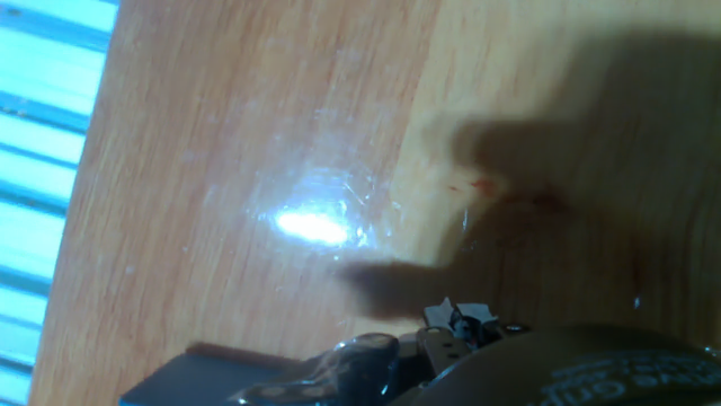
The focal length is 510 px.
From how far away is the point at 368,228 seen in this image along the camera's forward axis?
0.27 metres

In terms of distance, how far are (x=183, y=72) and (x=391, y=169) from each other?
0.396ft

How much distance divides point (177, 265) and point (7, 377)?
114 millimetres

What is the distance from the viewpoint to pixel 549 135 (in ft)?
0.88

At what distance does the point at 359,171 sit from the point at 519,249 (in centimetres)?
9.4

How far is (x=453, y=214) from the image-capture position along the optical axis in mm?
270

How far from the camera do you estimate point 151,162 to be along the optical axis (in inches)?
10.64

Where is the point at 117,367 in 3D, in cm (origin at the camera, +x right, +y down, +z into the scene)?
(-13.4, 8.6, 27.5)

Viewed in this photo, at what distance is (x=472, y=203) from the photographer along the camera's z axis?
26.9 cm

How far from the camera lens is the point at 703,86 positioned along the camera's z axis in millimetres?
265

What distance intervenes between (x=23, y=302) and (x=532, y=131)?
11.30 inches

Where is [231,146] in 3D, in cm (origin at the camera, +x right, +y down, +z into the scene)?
(-7.2, -3.2, 27.0)

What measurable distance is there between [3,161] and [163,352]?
13.3cm

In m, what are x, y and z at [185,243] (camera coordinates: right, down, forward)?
(-0.097, 0.019, 0.272)

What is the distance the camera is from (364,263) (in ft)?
0.89

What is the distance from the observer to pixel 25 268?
27.5 centimetres

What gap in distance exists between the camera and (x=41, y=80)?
0.27 metres

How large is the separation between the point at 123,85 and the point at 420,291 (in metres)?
0.19
